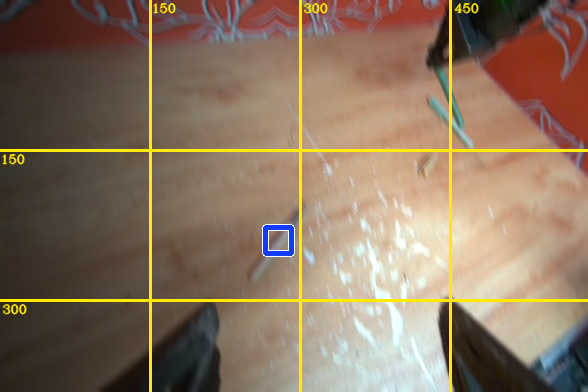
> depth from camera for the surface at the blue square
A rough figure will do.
31 cm
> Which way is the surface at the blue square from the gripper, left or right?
Left
